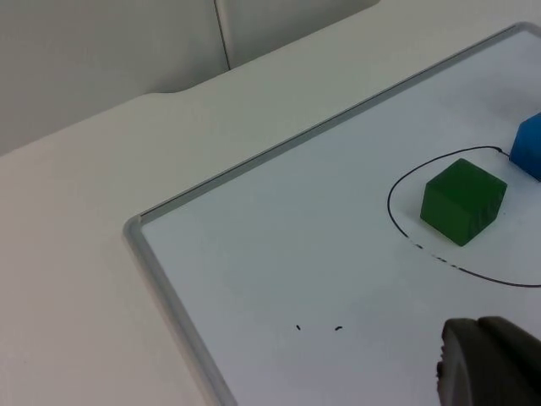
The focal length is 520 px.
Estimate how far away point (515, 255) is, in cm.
46.7
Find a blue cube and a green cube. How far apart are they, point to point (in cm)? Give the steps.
Blue cube: at (525, 156), depth ≈ 51.9 cm
Green cube: at (462, 198), depth ≈ 45.0 cm
Difference in the image plane ≈ 9.7 cm
Depth difference = 51.9 - 45.0 = 6.9 cm
Straight-line distance = sqrt(difference in the image plane^2 + depth difference^2) = sqrt(9.7^2 + 6.9^2) = 11.9 cm
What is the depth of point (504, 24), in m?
0.709
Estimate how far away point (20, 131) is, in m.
0.652
